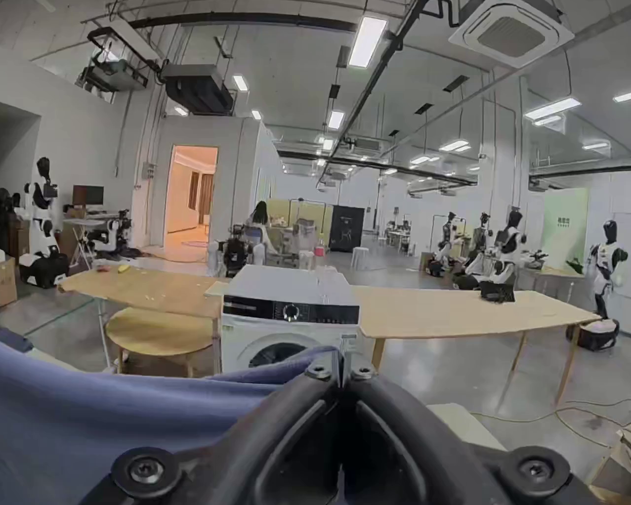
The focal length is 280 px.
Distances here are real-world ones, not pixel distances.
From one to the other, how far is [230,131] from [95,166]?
2998 mm

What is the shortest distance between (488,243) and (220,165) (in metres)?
5.602

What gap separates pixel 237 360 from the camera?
3.809ft

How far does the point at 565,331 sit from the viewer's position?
2.750 metres

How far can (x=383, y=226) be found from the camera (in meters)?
7.835

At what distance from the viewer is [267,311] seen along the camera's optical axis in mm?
1122

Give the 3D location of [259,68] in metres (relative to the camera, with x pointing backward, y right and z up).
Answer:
(-6.801, -1.698, 5.179)

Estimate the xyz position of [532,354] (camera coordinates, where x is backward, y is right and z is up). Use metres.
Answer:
(-2.266, 2.263, -1.140)

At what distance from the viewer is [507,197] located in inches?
205.52

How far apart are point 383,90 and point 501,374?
8.202 meters

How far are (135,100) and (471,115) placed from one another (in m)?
8.246

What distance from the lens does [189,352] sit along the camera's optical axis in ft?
4.365

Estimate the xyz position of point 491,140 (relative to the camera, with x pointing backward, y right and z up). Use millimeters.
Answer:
(-5266, 4047, 2552)

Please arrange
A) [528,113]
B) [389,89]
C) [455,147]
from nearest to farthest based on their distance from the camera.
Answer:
[528,113] → [455,147] → [389,89]

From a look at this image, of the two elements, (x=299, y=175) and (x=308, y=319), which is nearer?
(x=308, y=319)

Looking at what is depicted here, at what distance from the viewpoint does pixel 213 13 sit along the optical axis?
8.588 ft

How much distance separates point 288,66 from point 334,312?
7723mm

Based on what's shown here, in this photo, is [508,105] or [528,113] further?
[508,105]

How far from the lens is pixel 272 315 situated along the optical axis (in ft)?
3.690

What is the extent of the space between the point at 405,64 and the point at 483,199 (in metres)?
3.888

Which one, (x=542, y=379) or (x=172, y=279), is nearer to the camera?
(x=172, y=279)

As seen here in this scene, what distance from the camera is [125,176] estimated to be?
4.842 meters

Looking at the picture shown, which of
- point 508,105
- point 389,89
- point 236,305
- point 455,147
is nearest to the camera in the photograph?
point 236,305
